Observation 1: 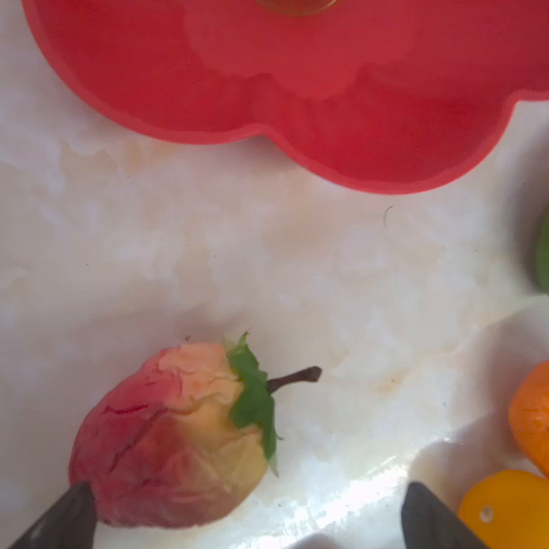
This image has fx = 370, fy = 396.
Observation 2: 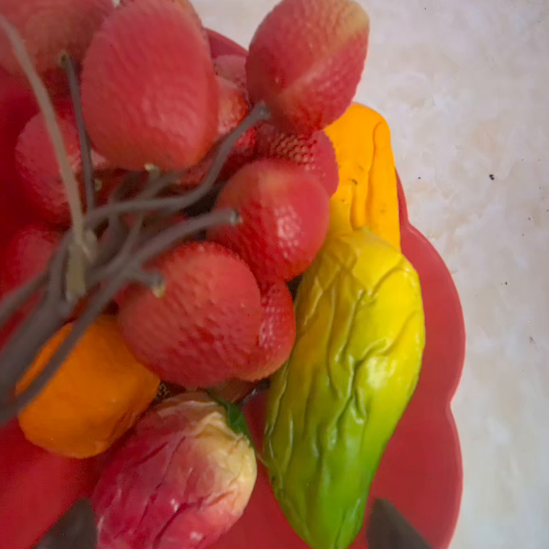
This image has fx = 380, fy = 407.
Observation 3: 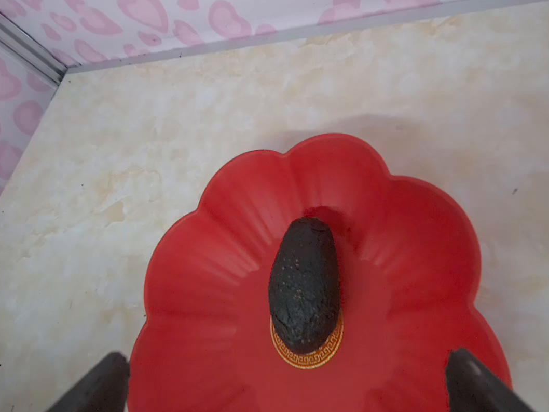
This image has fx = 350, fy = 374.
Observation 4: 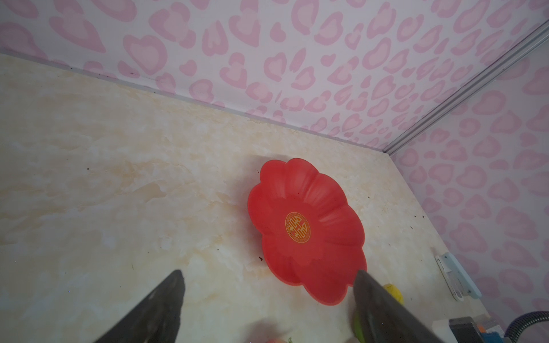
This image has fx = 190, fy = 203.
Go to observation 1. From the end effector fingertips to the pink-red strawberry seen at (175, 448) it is 2 cm.
